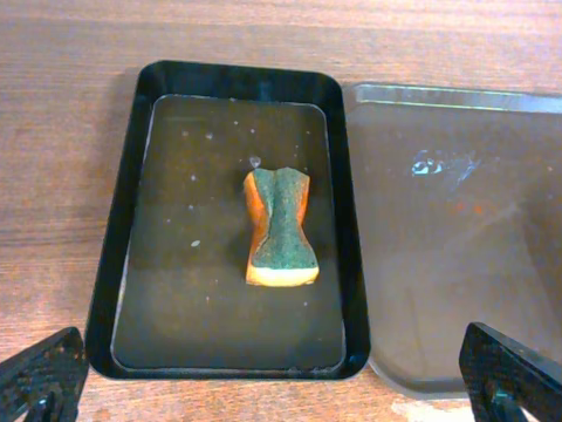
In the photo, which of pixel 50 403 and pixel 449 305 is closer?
pixel 50 403

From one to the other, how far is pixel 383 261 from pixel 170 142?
22.1cm

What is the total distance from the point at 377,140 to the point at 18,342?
35.3 cm

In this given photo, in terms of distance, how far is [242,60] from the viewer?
41.9 cm

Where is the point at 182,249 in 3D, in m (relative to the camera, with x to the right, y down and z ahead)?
(-0.081, 0.031, 0.309)

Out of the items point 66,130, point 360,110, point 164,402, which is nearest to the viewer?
point 164,402

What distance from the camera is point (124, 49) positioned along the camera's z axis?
0.41 meters

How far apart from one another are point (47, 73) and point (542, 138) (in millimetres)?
532

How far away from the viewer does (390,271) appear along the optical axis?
32.6 centimetres

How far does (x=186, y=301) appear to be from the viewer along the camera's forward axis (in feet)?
0.95

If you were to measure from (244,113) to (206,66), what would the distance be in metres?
0.06

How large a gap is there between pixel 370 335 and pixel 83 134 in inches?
12.06

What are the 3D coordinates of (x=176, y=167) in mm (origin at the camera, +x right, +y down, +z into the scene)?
(-95, -40, 343)

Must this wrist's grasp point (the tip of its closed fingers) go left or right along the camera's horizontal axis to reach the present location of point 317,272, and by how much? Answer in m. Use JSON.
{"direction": "right", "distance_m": 0.032}

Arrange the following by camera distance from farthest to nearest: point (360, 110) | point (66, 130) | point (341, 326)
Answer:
point (360, 110)
point (66, 130)
point (341, 326)

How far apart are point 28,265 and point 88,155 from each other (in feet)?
0.35

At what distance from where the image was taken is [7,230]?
11.87 inches

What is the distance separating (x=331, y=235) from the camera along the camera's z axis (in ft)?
1.09

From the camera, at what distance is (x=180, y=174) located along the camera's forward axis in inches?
13.37

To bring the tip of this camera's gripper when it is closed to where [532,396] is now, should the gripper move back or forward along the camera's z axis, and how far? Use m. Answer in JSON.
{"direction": "back", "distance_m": 0.024}

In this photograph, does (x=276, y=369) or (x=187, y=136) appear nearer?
(x=276, y=369)

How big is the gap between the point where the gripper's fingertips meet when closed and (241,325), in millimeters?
203

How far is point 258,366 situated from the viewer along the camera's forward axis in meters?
0.28

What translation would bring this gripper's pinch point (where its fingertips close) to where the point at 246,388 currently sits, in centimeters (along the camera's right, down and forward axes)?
(-2.3, 9.4, 17.7)

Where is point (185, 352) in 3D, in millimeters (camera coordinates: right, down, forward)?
(-70, 103, 275)

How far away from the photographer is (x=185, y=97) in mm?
379

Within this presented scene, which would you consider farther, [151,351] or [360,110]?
[360,110]
